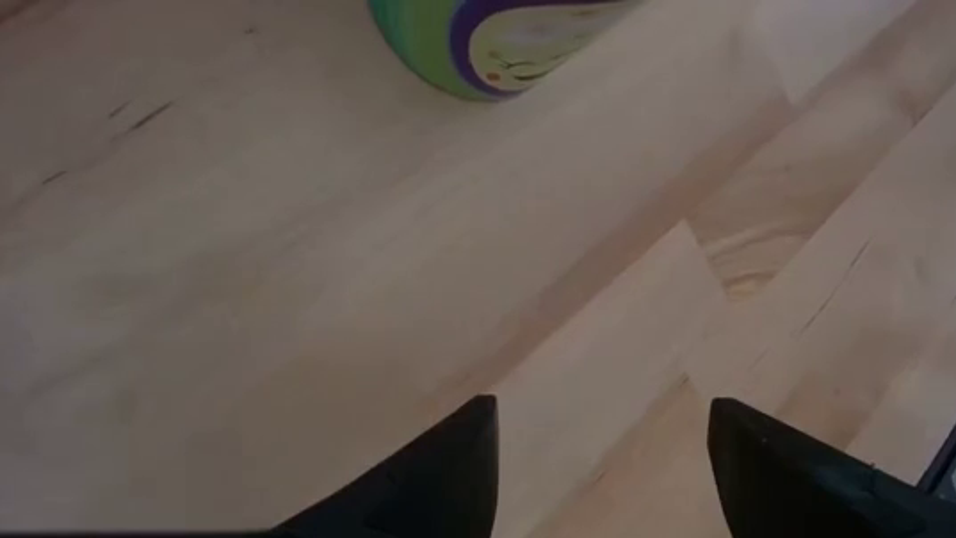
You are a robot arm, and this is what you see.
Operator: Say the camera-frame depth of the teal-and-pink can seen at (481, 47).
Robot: Approximately 141 millimeters
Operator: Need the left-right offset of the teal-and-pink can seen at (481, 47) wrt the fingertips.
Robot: Left: 29 millimeters
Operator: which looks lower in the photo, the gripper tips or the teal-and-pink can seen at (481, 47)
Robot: The gripper tips
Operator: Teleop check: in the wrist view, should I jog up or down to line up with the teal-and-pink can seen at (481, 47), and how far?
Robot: Up: 72 millimeters
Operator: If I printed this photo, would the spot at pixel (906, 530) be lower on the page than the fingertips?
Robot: Yes
